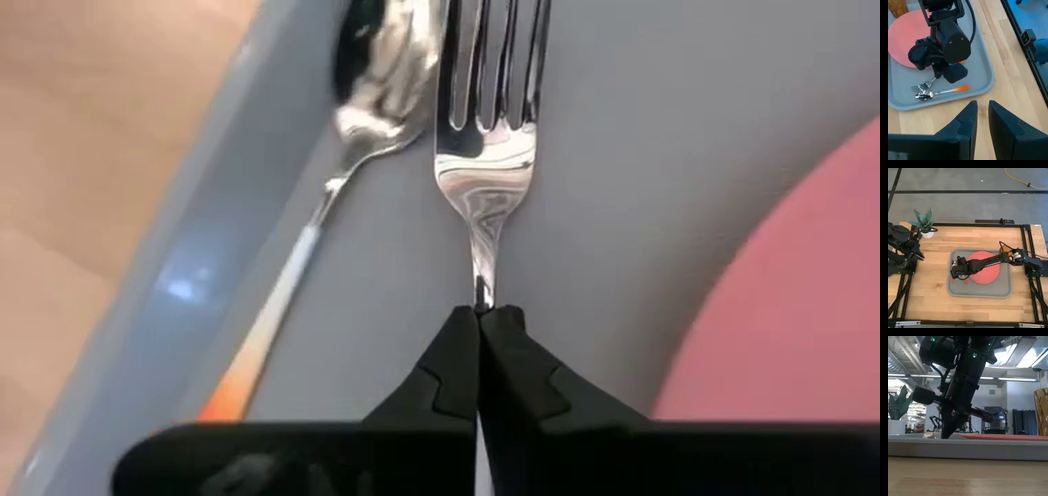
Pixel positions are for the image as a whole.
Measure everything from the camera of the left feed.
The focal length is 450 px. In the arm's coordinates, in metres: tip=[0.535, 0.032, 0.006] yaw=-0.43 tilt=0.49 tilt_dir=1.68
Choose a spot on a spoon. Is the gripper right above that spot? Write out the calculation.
Spoon: pixel (361, 97)
Going straight down, the gripper lands at: (487, 321)
Offset right in the picture ≈ -0.034 m
Offset up in the picture ≈ 0.060 m
Picture right, in the arm's axes = (cos(yaw), sin(yaw)) = (cos(-0.43), sin(-0.43)) = (0.909, -0.417)
Picture up, in the arm's axes = (-sin(yaw), cos(yaw)) = (0.417, 0.909)
Move = offset right × picture right + offset up × picture up = -0.034 × (0.909, -0.417) + 0.060 × (0.417, 0.909) = (-0.006, 0.069) m
Goal = tip + move = (0.535, 0.032) + (-0.006, 0.069) = (0.529, 0.101) m
Length of the move = √((-0.006)² + 0.069²) = 0.069 m
Lined up (within 0.02 m)? 0.069 ≥ 0.02, so no
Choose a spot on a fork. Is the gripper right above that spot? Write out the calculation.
Fork: pixel (491, 126)
Going straight down, the gripper lands at: (487, 321)
Offset right in the picture ≈ 0.001 m
Offset up in the picture ≈ 0.050 m
Picture right, in the arm's axes = (cos(yaw), sin(yaw)) = (cos(-0.43), sin(-0.43)) = (0.909, -0.417)
Picture up, in the arm's axes = (-sin(yaw), cos(yaw)) = (0.417, 0.909)
Move = offset right × picture right + offset up × picture up = 0.001 × (0.909, -0.417) + 0.050 × (0.417, 0.909) = (0.022, 0.045) m
Goal = tip + move = (0.535, 0.032) + (0.022, 0.045) = (0.557, 0.077) m
Length of the move = √(0.022² + 0.045²) = 0.050 m
Lined up (within 0.02 m)? 0.050 ≥ 0.02, so no
